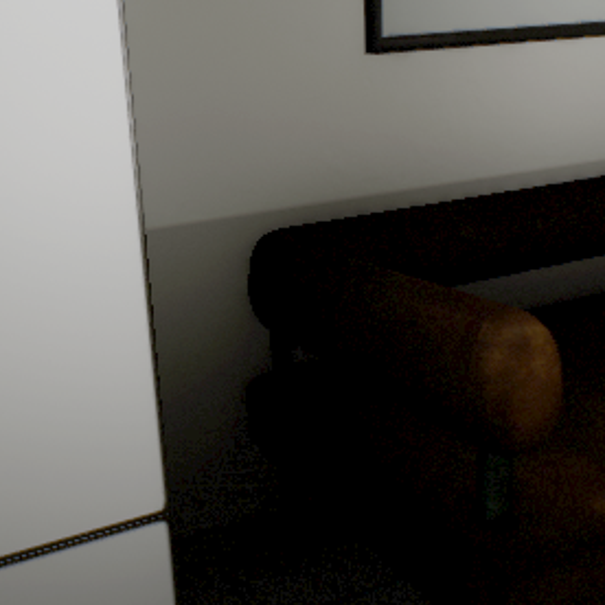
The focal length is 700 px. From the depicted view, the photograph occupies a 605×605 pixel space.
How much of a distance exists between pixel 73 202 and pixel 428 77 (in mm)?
1400

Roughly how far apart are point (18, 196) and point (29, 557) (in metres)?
0.58

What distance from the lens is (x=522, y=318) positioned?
1.17m

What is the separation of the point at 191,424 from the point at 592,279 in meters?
1.51

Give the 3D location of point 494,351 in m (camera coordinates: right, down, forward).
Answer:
(0.27, 0.07, 1.16)

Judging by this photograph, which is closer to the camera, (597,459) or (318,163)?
(597,459)

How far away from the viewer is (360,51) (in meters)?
1.96

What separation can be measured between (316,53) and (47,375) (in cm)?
124

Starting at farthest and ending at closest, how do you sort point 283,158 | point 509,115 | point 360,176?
point 509,115, point 360,176, point 283,158

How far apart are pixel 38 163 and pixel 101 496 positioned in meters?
0.55

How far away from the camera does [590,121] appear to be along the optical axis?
8.12 ft

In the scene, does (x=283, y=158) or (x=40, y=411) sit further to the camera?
(x=283, y=158)

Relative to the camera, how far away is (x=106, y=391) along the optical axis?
3.57 ft

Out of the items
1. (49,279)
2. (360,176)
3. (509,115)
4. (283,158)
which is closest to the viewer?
(49,279)

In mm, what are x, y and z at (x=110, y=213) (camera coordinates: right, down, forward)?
(-295, -136, 1025)

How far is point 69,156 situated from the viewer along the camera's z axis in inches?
38.2

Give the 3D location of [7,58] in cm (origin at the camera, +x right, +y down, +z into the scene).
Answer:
(-41, -34, 89)

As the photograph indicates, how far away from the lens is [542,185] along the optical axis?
2.43m

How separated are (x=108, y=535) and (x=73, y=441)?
0.60ft

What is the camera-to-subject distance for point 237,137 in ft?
6.00

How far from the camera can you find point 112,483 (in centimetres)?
113

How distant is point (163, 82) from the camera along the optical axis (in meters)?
1.69

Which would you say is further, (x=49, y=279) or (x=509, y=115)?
(x=509, y=115)
